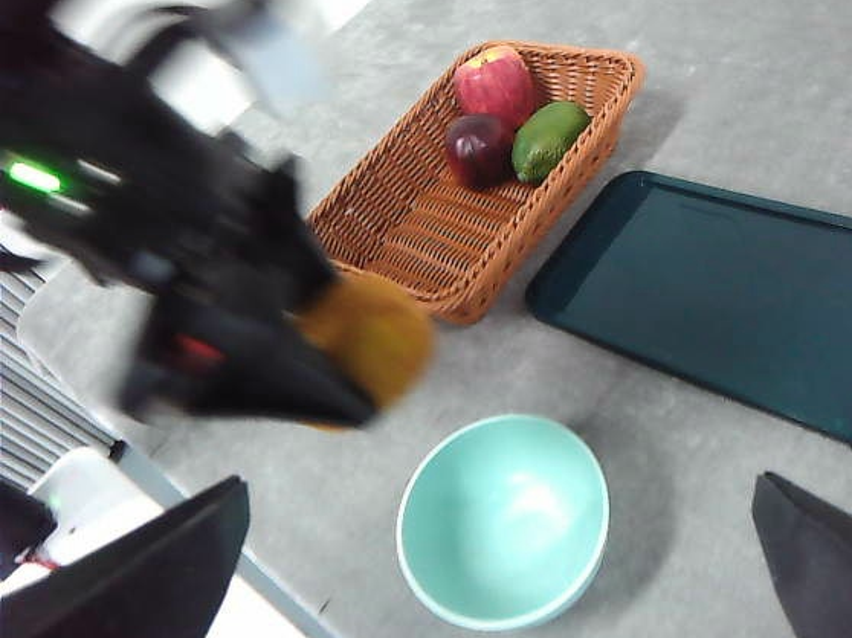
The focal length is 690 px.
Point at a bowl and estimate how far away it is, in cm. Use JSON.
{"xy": [504, 519], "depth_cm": 42.3}
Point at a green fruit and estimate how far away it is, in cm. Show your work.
Pixel: (547, 139)
Edge pixels: (516, 175), (572, 103)
Span in pixels = sqrt((572 - 516)**2 + (175 - 103)**2) = 91 px
Actual span ~ 7.4 cm
Distance = focal length * actual span / span in pixels = 690 * 7.4 / 91 = 56.1 cm
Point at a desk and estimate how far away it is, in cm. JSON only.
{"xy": [794, 104], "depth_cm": 56.8}
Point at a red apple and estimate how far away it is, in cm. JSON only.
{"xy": [495, 80], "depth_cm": 58.9}
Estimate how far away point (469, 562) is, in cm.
40.3
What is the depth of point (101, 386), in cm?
61.8
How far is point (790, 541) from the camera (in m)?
0.108
